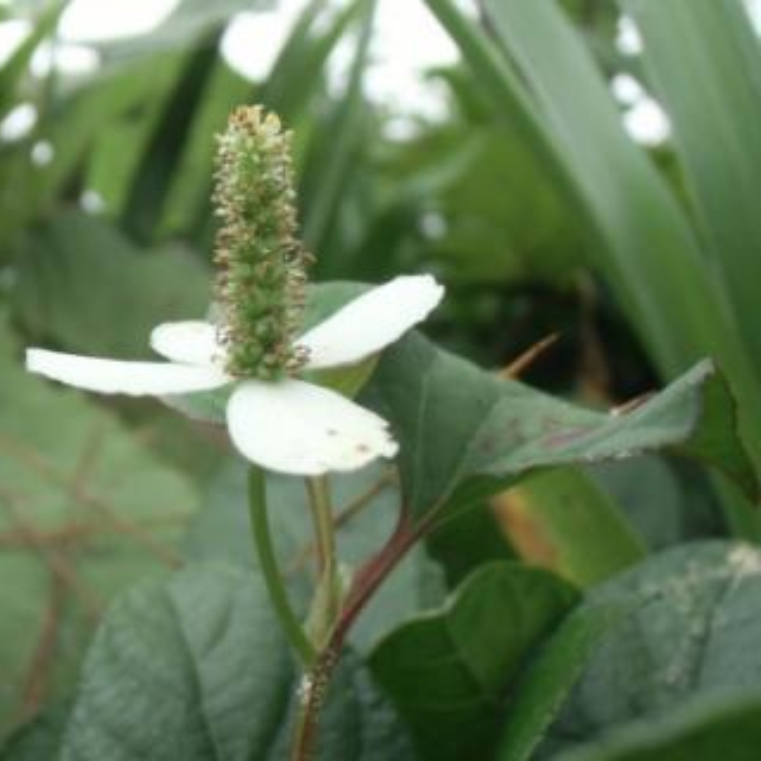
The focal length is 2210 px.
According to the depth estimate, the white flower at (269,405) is 15.1 centimetres from the camera.
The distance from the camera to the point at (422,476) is 15.9 centimetres.
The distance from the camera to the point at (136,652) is 16.3 centimetres.
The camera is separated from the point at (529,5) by 20.6 centimetres.
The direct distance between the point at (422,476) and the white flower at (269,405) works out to 1.5 centimetres.
